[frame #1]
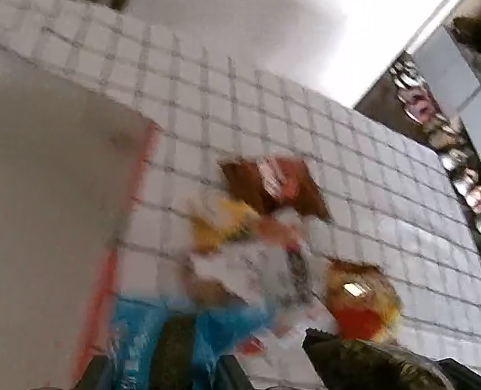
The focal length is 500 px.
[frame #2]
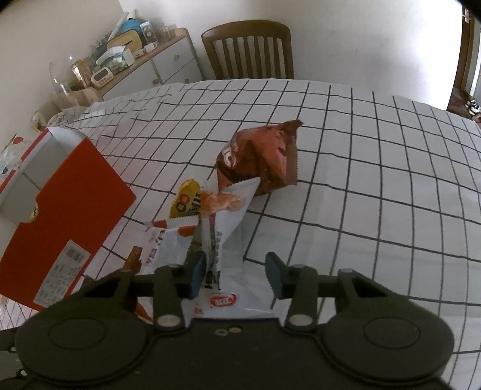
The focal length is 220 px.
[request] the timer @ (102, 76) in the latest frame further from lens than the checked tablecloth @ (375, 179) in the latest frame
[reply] yes
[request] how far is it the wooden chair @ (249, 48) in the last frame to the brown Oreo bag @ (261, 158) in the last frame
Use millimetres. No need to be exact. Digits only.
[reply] 912
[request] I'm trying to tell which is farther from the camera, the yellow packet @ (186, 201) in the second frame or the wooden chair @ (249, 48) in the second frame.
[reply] wooden chair
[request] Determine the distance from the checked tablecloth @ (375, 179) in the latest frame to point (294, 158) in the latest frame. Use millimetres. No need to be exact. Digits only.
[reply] 99
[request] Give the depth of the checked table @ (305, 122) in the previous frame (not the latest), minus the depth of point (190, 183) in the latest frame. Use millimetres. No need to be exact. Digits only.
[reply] 430
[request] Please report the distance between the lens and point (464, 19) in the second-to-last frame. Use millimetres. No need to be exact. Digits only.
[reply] 2829
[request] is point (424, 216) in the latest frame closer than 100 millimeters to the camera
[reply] no
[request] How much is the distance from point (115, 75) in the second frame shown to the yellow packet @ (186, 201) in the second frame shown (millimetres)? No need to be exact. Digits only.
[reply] 752
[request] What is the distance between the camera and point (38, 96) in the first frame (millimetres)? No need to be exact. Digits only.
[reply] 324
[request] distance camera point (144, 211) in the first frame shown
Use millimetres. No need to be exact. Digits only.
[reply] 420
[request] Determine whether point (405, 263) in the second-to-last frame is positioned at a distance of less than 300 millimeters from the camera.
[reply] no
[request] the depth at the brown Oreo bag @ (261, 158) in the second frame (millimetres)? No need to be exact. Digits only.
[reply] 174
